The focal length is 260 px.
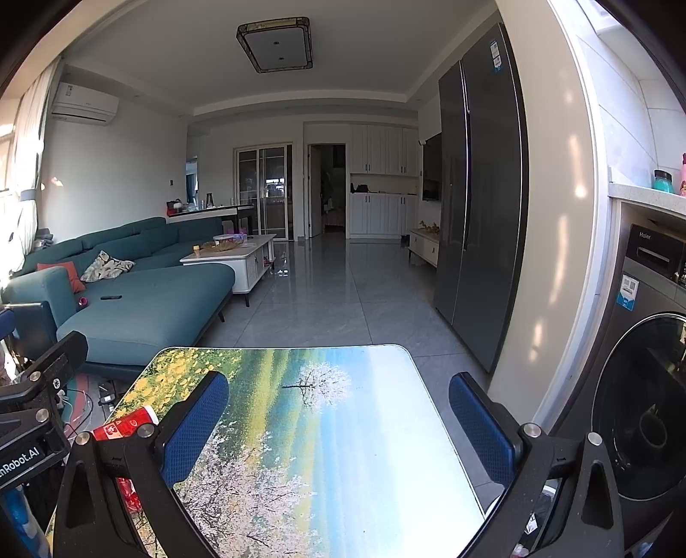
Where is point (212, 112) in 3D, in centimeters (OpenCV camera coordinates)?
(-198.5, -294.8, 302.8)

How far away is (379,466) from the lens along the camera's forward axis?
0.966 feet

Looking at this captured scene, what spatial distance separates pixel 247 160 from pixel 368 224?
2.72m

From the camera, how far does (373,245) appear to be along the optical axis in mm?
4465

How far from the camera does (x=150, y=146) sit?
2437 millimetres

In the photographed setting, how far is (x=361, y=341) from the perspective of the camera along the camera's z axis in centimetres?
151.4

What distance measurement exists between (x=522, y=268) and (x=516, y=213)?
0.24 meters

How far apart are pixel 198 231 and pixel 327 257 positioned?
177.3 cm

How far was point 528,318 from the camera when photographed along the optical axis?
2.546ft

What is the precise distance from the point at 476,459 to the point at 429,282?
207.5 centimetres

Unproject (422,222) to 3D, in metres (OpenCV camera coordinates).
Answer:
(1.171, -1.070, 3.465)

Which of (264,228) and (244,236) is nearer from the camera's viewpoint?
(244,236)

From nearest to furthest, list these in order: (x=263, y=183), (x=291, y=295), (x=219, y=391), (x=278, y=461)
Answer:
(x=219, y=391) < (x=278, y=461) < (x=291, y=295) < (x=263, y=183)

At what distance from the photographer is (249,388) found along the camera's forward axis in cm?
44.3

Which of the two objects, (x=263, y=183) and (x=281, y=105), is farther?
(x=263, y=183)

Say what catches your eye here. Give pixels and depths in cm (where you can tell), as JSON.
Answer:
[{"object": "dark fridge", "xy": [480, 193], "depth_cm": 112.7}, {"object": "washing machine", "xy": [643, 386]}, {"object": "red cup", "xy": [127, 427]}]

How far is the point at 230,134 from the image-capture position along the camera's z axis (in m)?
4.08

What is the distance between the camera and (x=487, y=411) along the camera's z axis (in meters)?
0.08
